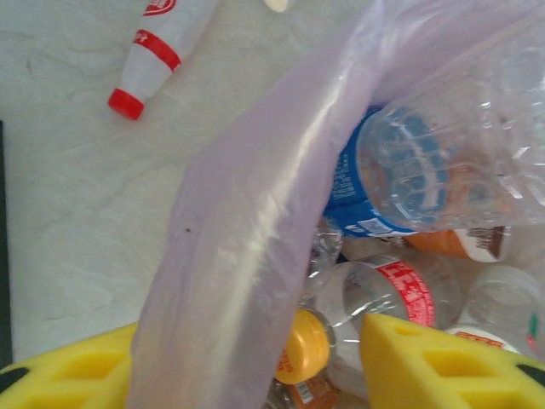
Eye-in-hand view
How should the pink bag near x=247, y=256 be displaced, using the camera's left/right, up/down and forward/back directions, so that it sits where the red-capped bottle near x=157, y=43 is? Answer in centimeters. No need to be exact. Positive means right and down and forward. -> (-10, -16, 24)
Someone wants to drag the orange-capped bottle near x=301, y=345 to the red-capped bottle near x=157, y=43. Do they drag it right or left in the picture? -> left
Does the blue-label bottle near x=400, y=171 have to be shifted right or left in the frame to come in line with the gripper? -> left
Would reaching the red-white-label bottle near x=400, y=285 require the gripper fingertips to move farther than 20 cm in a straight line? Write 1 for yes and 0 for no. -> 0
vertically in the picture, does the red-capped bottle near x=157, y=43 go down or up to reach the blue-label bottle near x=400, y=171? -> down
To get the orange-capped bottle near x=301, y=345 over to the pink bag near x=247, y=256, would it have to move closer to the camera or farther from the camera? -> closer
